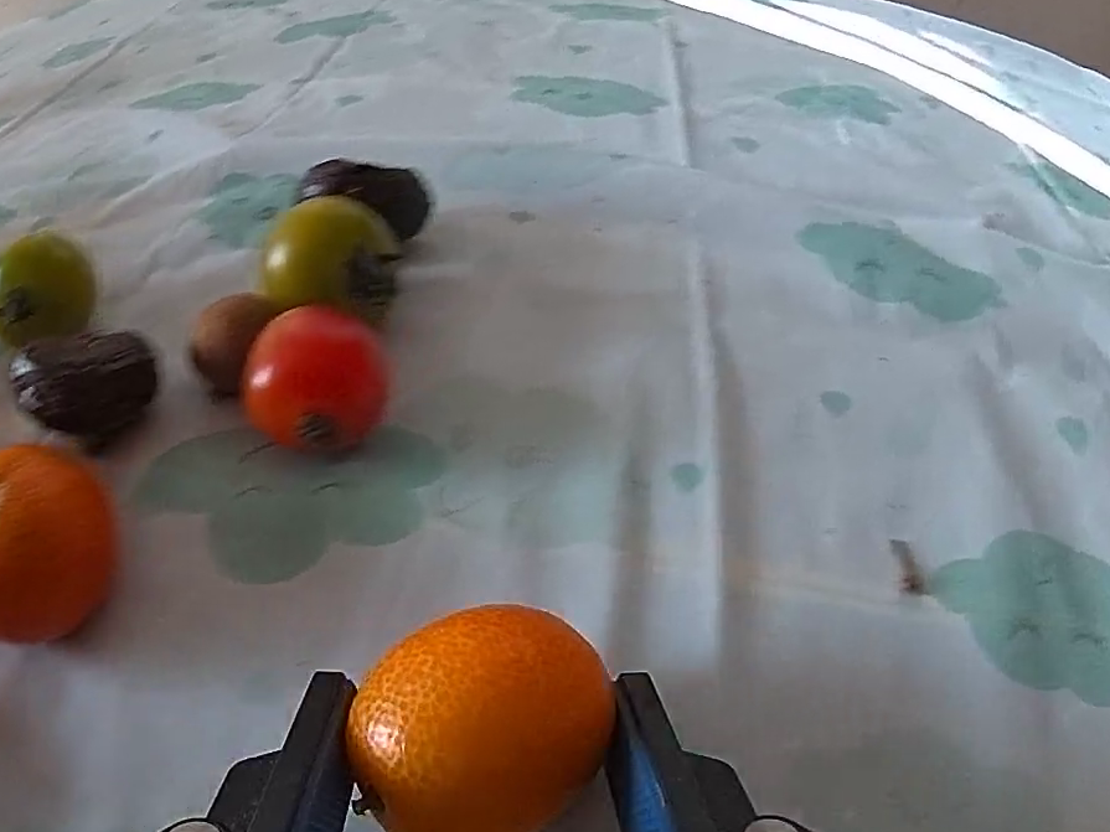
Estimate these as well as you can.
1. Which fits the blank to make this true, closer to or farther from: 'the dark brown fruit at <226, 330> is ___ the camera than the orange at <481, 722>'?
farther from
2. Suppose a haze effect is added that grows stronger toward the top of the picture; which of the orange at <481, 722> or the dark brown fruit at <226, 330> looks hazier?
the dark brown fruit
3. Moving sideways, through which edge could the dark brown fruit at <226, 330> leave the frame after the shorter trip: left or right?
left
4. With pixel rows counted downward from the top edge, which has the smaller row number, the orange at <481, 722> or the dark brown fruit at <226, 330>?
the dark brown fruit
